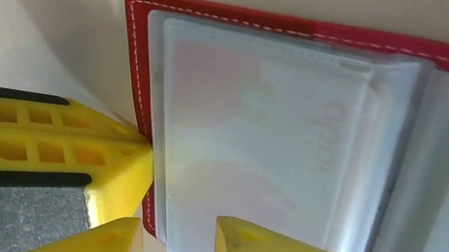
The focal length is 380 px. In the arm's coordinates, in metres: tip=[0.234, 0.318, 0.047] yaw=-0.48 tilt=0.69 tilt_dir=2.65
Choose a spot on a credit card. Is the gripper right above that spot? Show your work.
Credit card: pixel (254, 118)
Where the gripper would land: (234, 185)
Offset right in the image: about 0.005 m
Offset up in the image: about 0.024 m
Image right, in the arm's axes = (cos(yaw), sin(yaw)) = (cos(-0.48), sin(-0.48)) = (0.887, -0.462)
Image up, in the arm's axes = (-sin(yaw), cos(yaw)) = (0.462, 0.887)
Move = offset right * image right + offset up * image up = 0.005 * (0.887, -0.462) + 0.024 * (0.462, 0.887) = (0.016, 0.019) m
New position = tip + move = (0.234, 0.318) + (0.016, 0.019) = (0.250, 0.337) m
Distance to move = sqrt(0.016^2 + 0.019^2) = 0.025 m
Lined up (within 0.02 m)? 0.025 >= 0.02, so no
